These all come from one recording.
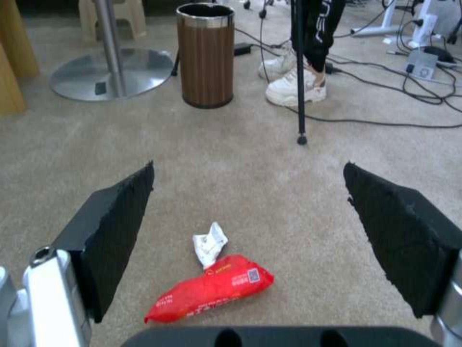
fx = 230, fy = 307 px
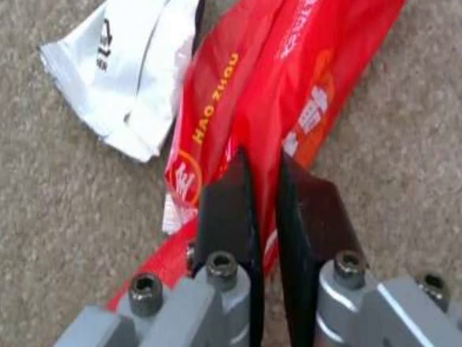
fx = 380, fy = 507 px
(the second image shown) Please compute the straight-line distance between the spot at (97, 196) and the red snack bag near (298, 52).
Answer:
9.9 centimetres
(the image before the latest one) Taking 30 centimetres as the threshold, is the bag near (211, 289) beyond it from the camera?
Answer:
yes
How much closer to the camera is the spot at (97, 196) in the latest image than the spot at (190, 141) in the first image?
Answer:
64.1 centimetres
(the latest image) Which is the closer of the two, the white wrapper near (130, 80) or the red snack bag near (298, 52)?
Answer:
the red snack bag
